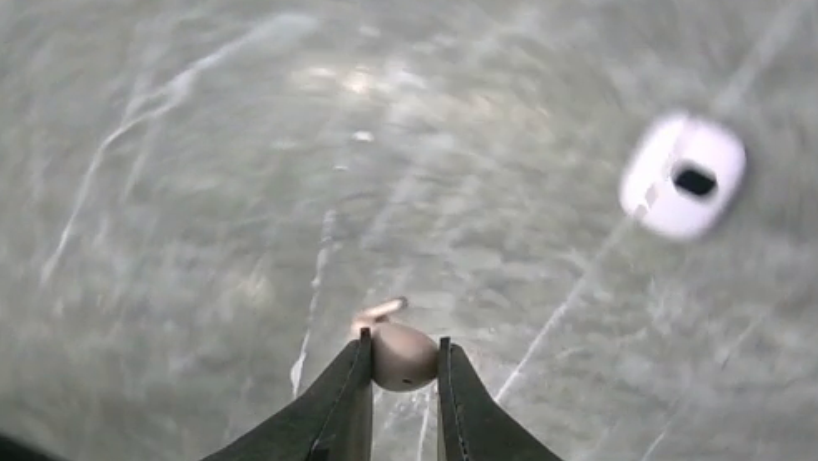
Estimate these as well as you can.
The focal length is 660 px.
Q1. Does the cream charging case or the beige earbud sit farther from the camera?
A1. The cream charging case

Q2. Can you estimate how wide the cream charging case actually is? (in mm)
A2. 46 mm

